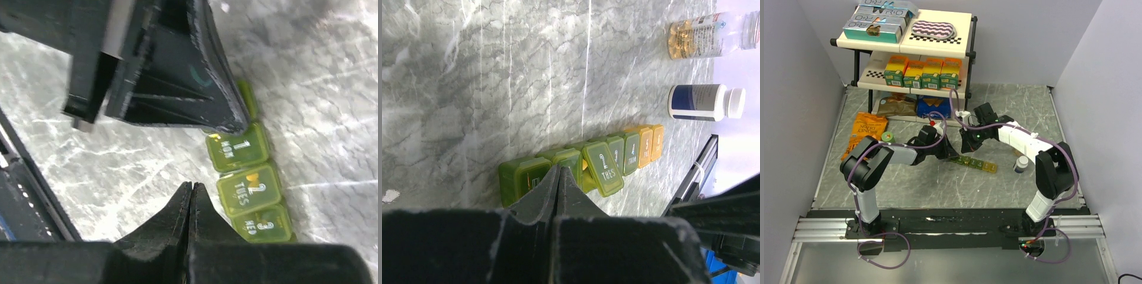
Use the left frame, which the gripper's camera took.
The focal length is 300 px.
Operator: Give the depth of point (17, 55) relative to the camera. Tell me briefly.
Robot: Roughly 312 mm.
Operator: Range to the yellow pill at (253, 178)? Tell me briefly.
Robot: Approximately 200 mm.
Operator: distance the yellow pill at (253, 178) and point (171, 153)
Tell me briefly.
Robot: Around 84 mm.
